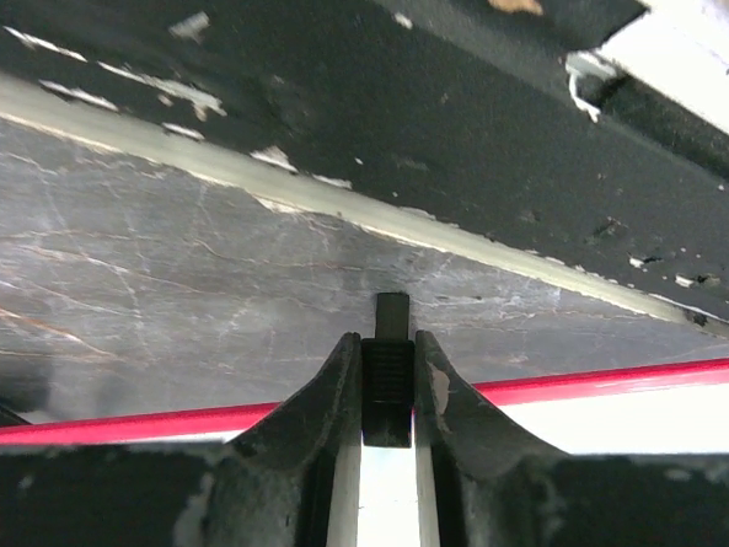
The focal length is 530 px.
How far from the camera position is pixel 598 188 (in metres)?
0.111

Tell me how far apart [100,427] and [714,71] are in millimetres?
181

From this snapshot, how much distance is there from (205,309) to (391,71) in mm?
92

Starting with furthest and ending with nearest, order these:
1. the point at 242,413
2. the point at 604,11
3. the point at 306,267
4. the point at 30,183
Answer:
the point at 242,413, the point at 306,267, the point at 30,183, the point at 604,11

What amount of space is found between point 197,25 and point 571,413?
0.419 ft

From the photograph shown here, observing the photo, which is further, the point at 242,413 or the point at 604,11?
the point at 242,413

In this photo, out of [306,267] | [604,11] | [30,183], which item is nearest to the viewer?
[604,11]

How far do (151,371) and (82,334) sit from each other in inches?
1.17

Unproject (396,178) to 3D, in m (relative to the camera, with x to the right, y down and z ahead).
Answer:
(0.007, -0.019, 0.109)

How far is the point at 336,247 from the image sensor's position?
0.422 feet

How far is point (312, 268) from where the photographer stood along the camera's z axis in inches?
5.35

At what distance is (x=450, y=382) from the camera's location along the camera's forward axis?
10.0cm

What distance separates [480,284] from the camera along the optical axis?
0.470ft

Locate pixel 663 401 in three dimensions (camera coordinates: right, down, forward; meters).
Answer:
(0.080, 0.034, 0.138)

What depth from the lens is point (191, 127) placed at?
0.097 metres

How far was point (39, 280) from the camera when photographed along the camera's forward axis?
139 mm

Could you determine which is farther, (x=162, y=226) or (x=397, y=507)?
(x=397, y=507)

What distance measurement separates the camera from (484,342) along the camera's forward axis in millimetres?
172

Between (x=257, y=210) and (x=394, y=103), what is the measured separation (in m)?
0.040

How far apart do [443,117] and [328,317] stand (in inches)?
3.06

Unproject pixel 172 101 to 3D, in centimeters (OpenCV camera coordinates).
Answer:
(-3.3, -3.0, 9.3)

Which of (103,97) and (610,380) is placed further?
(610,380)

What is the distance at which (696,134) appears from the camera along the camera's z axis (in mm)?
99
